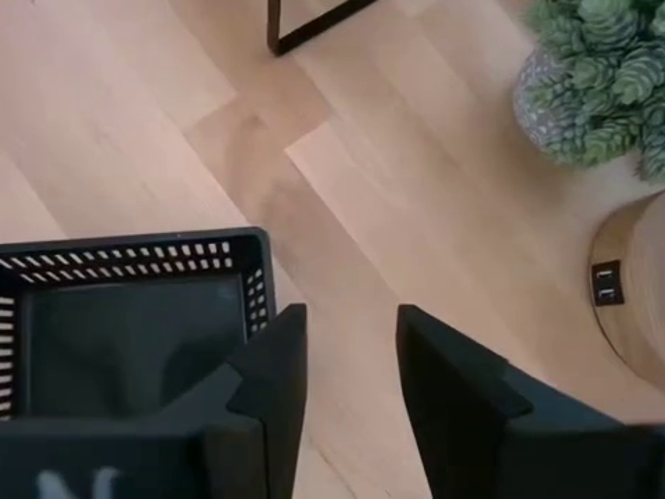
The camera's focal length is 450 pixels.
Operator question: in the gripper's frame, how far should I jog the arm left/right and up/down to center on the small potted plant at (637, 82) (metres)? Right 0.147 m and up 0.057 m
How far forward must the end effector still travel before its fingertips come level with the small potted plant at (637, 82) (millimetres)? Around 135 mm
